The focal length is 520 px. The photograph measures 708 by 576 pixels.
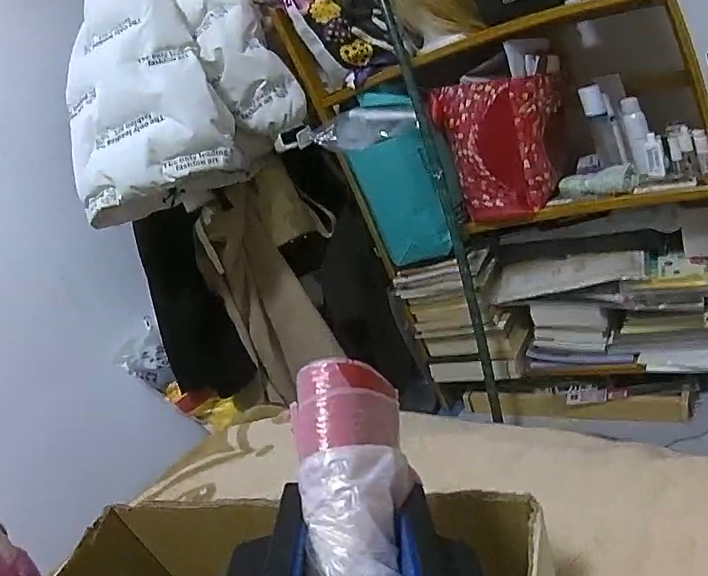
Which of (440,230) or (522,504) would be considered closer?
(522,504)

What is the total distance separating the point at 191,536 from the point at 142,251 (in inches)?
36.30

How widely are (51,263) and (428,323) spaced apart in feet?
2.987

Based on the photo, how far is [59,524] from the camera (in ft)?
3.436

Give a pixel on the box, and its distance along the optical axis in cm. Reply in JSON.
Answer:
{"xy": [176, 532], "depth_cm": 25.5}

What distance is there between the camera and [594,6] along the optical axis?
0.644 meters

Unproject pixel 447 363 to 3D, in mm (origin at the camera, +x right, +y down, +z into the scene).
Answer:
(200, 159, 1089)

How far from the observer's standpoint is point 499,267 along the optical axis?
3.293 ft

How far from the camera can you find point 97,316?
1.181 metres

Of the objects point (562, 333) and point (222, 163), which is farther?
point (562, 333)

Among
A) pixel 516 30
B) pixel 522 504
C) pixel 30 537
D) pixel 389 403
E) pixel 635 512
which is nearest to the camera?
pixel 389 403

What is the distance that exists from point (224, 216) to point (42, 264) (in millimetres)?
498

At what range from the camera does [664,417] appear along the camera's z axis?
845 millimetres

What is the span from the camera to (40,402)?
3.494 ft

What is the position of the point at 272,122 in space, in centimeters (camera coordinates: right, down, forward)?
(-15.0, -31.3, 92.8)

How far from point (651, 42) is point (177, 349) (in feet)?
3.923

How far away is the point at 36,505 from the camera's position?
1.016 m

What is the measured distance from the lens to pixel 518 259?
98.3 centimetres
